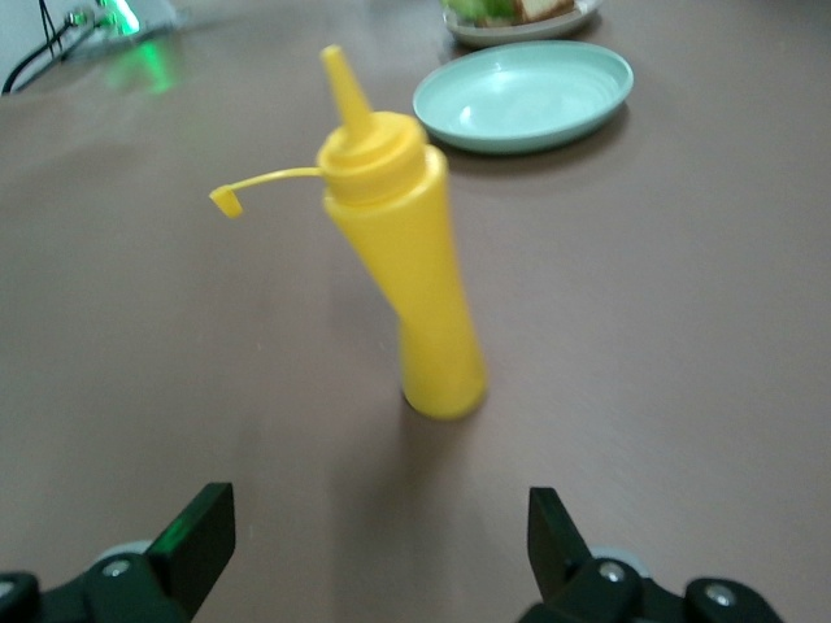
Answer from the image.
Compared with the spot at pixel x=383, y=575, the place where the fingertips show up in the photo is higher.
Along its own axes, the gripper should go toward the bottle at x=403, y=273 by 0.2 inches to the right and 2.8 inches up.
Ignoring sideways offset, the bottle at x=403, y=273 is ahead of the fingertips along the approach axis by 1.4 inches.
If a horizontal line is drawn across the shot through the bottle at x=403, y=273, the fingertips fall below it.
